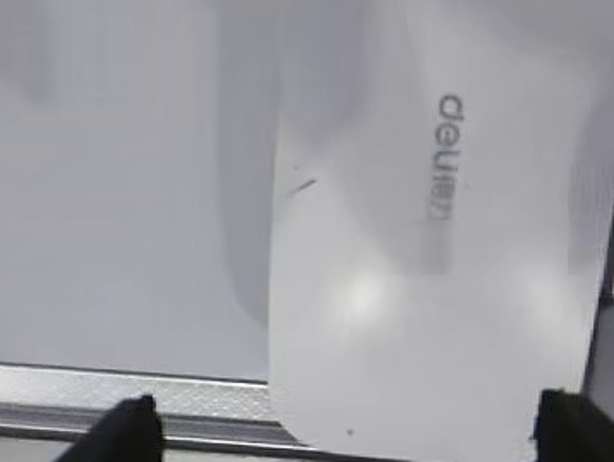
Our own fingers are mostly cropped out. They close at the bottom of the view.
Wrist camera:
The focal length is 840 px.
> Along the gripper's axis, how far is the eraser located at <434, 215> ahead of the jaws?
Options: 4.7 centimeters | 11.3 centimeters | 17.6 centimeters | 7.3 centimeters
4.7 centimeters
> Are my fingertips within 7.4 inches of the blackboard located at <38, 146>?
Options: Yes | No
Yes
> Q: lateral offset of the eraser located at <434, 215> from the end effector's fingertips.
1.8 centimeters right
